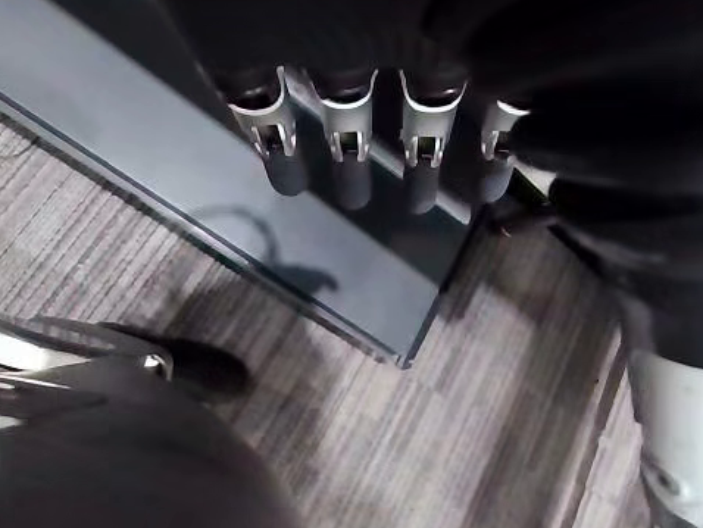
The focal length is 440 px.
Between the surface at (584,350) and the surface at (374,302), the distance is 496 millimetres.
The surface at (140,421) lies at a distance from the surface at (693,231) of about 174 millimetres.
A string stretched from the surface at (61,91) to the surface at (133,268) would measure 197 millimetres.
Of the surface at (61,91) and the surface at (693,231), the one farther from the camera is the surface at (61,91).
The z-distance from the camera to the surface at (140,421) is 165 millimetres.
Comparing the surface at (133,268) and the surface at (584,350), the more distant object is the surface at (584,350).
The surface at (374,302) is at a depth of 508 millimetres.
